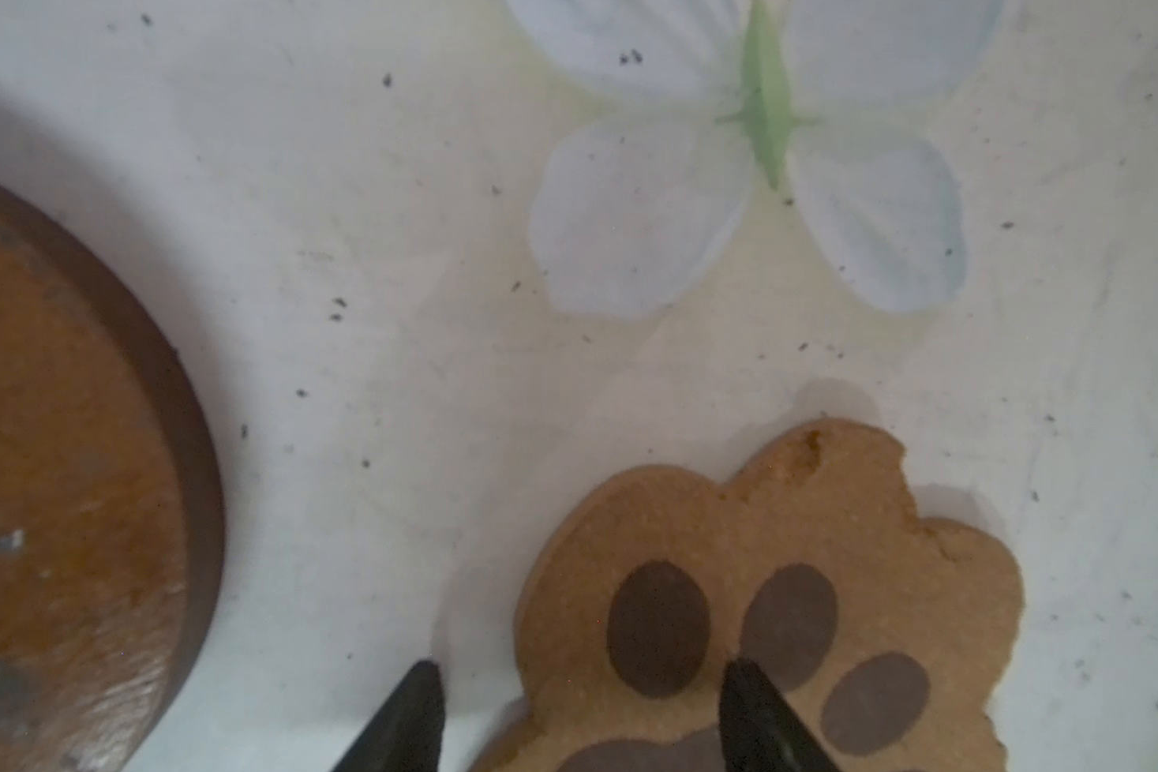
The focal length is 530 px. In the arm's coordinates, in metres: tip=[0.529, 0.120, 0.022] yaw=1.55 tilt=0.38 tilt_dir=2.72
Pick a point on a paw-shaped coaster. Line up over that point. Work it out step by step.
Paw-shaped coaster: pixel (789, 567)
Spot straight below the gripper: (574, 683)
Error right in the image ≈ 0.042 m
Error up in the image ≈ 0.017 m
Image right, in the arm's axes = (cos(yaw), sin(yaw)) = (cos(1.55), sin(1.55)) = (0.021, 1.000)
Image up, in the arm's axes = (-sin(yaw), cos(yaw)) = (-1.000, 0.021)
Move = error right · image right + error up · image up = 0.042 · (0.021, 1.000) + 0.017 · (-1.000, 0.021) = (-0.016, 0.042) m
New position = tip + move = (0.529, 0.120) + (-0.016, 0.042) = (0.513, 0.162) m
Distance to move = √((-0.016)² + 0.042²) = 0.045 m
Lined up to begin with (within 0.02 m)? 0.045 ≥ 0.02, so no
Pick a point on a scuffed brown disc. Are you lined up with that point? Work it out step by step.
Scuffed brown disc: pixel (31, 507)
Spot straight below the gripper: (574, 683)
Error right in the image ≈ -0.077 m
Error up in the image ≈ 0.037 m
Image right, in the arm's axes = (cos(yaw), sin(yaw)) = (cos(1.55), sin(1.55)) = (0.021, 1.000)
Image up, in the arm's axes = (-sin(yaw), cos(yaw)) = (-1.000, 0.021)
Move = error right · image right + error up · image up = -0.077 · (0.021, 1.000) + 0.037 · (-1.000, 0.021) = (-0.039, -0.076) m
New position = tip + move = (0.529, 0.120) + (-0.039, -0.076) = (0.490, 0.044) m
Distance to move = √((-0.039)² + (-0.076)²) = 0.085 m
Lined up (within 0.02 m)? 0.085 ≥ 0.02, so no
